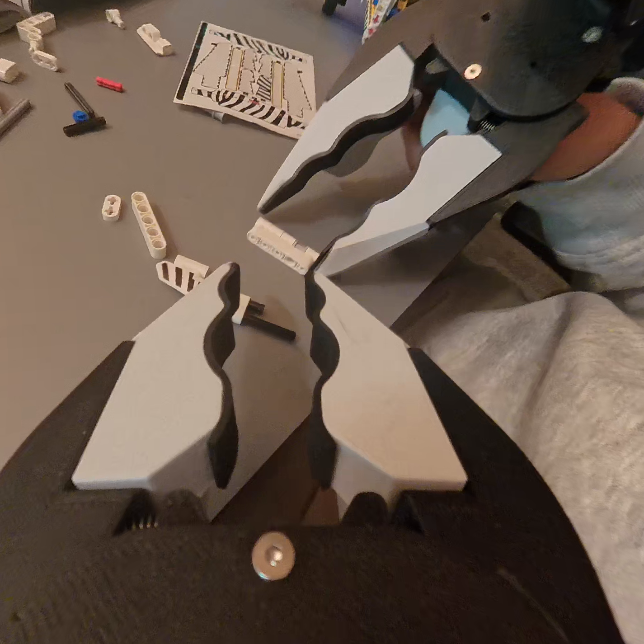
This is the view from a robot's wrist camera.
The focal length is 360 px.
Answer this for the image: the surface at (75,390) closer to the camera than the surface at (88,41)? Yes or no?

Yes

How far is the surface at (82,55) located from the surface at (369,296) in m? Round it.

0.25 m

What's farther from the viewpoint: the surface at (543,413) or the surface at (369,296)?

The surface at (369,296)

how far between the surface at (543,413) and the surface at (28,31)
I need it in m. Round it.

0.36 m

Tell me which of the surface at (28,31) and the surface at (354,98) sits nearer to the lens.

The surface at (354,98)

Give an estimate of the distance between the surface at (354,98) and the surface at (75,390). I need it in m. Round it.

0.18 m

Is the surface at (82,55) less than 0.5 m from the camera? Yes or no?

Yes

